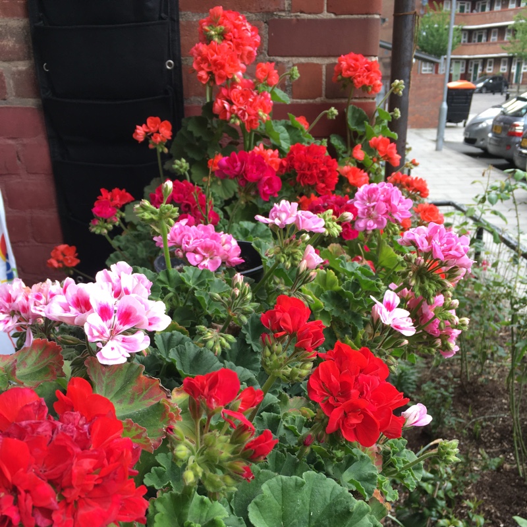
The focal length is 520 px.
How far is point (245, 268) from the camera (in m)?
1.095
